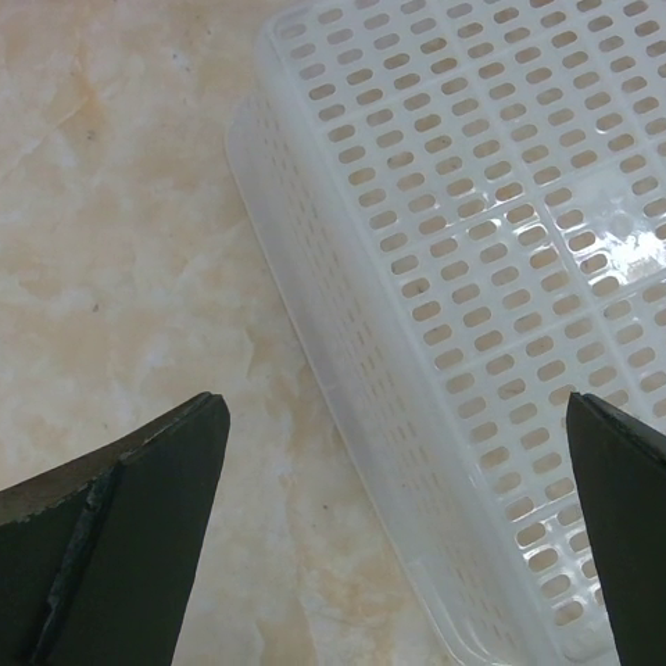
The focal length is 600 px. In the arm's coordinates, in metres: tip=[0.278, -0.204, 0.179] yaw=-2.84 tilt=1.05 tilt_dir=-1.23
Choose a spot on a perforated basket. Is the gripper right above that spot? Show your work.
Perforated basket: pixel (566, 200)
Spot straight below the gripper: (407, 421)
Offset right in the image ≈ 0.060 m
Offset up in the image ≈ 0.081 m
Image right, in the arm's axes = (cos(yaw), sin(yaw)) = (cos(-2.84), sin(-2.84)) = (-0.955, -0.297)
Image up, in the arm's axes = (-sin(yaw), cos(yaw)) = (0.297, -0.955)
Move = offset right × image right + offset up × image up = 0.060 × (-0.955, -0.297) + 0.081 × (0.297, -0.955) = (-0.033, -0.095) m
New position = tip + move = (0.278, -0.204) + (-0.033, -0.095) = (0.245, -0.299) m
Length of the move = √((-0.033)² + (-0.095)²) = 0.101 m
Lined up (within 0.02 m)? 0.101 ≥ 0.02, so no
